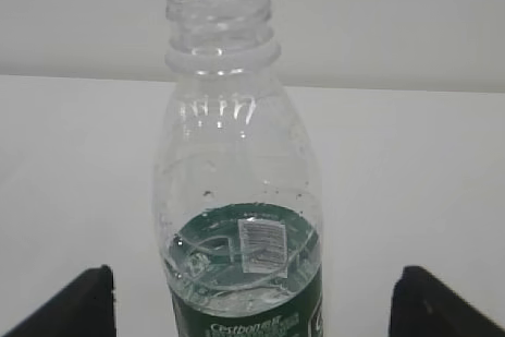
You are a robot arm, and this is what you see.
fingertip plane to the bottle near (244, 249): 0.052 metres
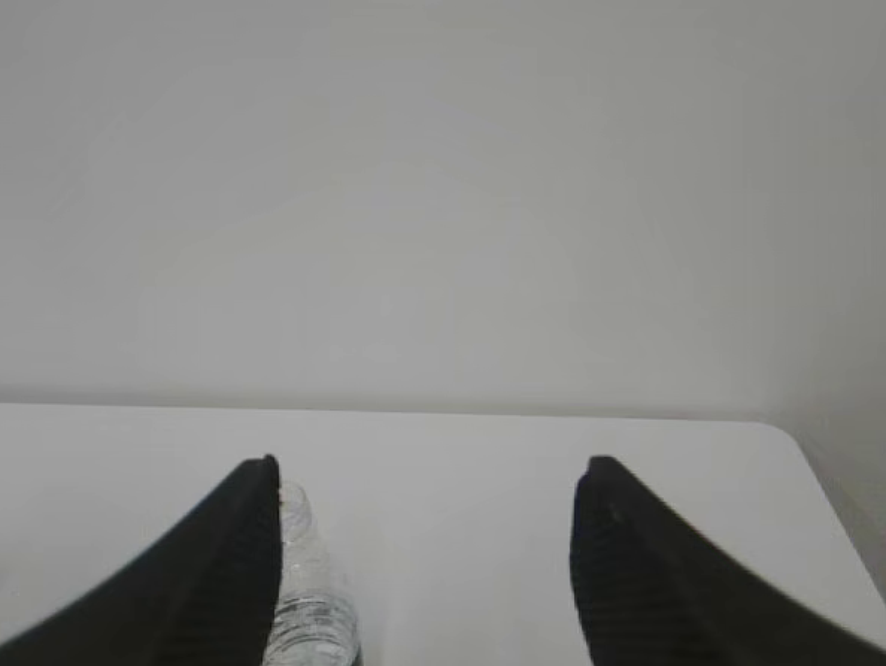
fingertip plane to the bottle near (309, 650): 0.153 metres
